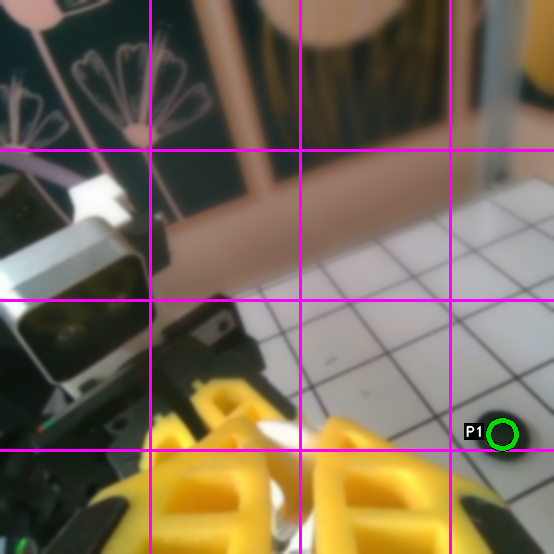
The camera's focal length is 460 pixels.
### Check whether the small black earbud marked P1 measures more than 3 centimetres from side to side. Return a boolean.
true

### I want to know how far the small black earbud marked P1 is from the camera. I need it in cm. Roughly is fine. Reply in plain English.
Relative to the camera, the small black earbud marked P1 sits at a depth of 42 centimetres.

